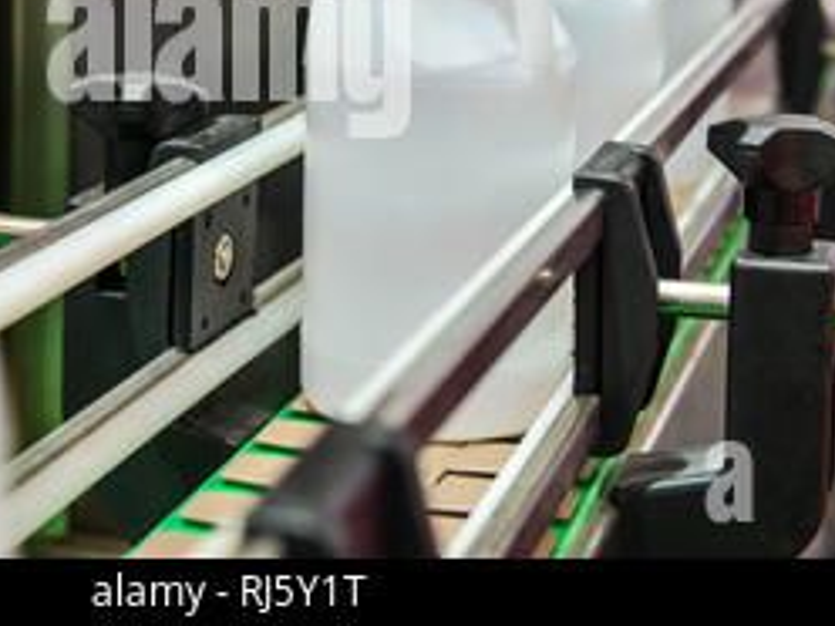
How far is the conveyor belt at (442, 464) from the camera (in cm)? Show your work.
Endpoints: (130, 553), (697, 322)
Actual size ≈ 31.9 cm
Apparent size = √((697 − 130)² + (553 − 322)²) = 612 px
Focal length ≈ 1860 px
Depth = focal length × actual size ÷ apparent size = 1860 × 31.9 ÷ 612 = 97.0 cm
